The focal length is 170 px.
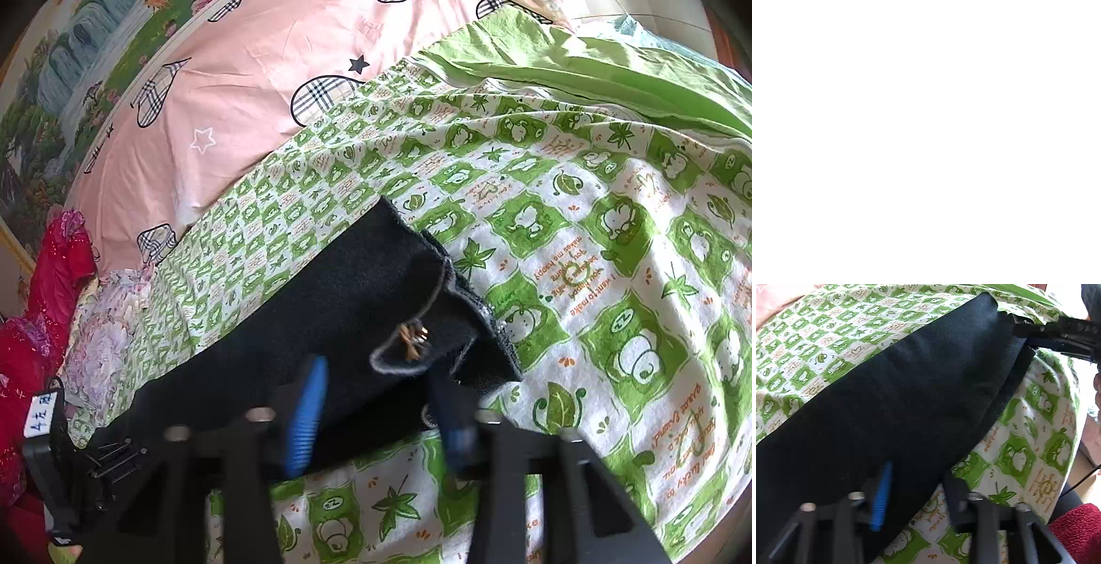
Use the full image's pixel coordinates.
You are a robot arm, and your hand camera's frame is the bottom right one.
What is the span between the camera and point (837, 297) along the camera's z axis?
27.8 centimetres

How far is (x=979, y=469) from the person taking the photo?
0.439 feet

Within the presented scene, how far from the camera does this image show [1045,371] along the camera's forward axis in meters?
0.17

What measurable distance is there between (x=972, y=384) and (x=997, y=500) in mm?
105

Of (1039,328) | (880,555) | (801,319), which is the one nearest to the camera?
(880,555)

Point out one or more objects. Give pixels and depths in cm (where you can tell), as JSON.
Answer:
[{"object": "black pants", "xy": [892, 392], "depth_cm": 12.8}, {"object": "dark red towel", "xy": [1091, 540]}]

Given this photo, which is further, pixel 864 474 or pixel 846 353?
pixel 846 353

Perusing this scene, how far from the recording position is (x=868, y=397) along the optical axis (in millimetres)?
123

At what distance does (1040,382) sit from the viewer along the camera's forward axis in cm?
16.6

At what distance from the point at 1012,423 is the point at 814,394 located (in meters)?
0.23

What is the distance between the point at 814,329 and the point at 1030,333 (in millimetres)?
381

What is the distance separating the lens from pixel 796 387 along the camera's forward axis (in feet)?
0.58

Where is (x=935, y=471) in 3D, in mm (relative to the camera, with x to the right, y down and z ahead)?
(5, 34, 117)

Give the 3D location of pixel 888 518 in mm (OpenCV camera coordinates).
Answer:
(-26, 65, 99)

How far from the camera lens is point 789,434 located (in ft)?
0.34

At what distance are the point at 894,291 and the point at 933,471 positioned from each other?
39.8 centimetres

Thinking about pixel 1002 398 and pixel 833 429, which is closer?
pixel 833 429

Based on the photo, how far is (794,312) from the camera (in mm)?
251
